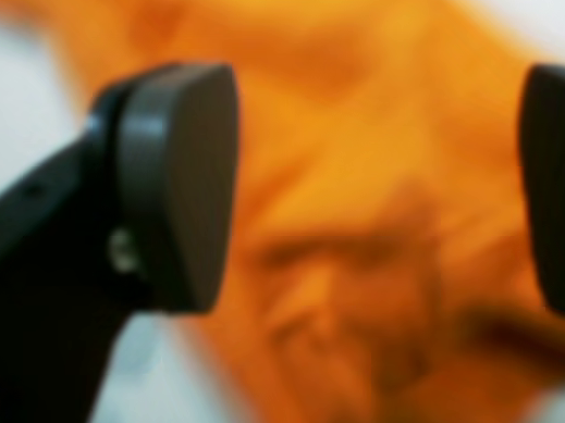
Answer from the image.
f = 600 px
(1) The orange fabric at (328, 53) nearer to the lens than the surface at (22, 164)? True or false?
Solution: True
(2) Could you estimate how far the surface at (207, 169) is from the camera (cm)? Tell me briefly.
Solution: About 9.7 cm.
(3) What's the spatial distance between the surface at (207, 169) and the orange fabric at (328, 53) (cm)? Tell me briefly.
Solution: Best guess: 13.2 cm.
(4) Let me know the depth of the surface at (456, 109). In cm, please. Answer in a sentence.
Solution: It's about 19.9 cm away.
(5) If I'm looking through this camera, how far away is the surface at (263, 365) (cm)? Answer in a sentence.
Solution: It's roughly 21.1 cm from the lens.
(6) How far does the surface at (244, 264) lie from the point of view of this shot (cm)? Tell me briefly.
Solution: 21.7 cm from the camera.
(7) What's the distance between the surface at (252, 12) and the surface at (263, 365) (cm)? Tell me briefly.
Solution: ~12.8 cm
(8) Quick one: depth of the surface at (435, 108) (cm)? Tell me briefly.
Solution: Estimated at 20.2 cm.
